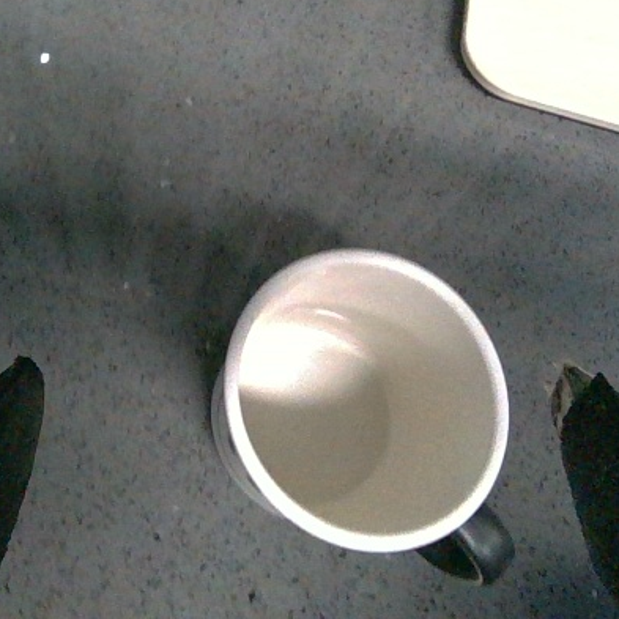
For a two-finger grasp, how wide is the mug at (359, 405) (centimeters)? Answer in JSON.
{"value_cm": 9.0}

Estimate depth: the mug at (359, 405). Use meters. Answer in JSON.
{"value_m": 0.273}

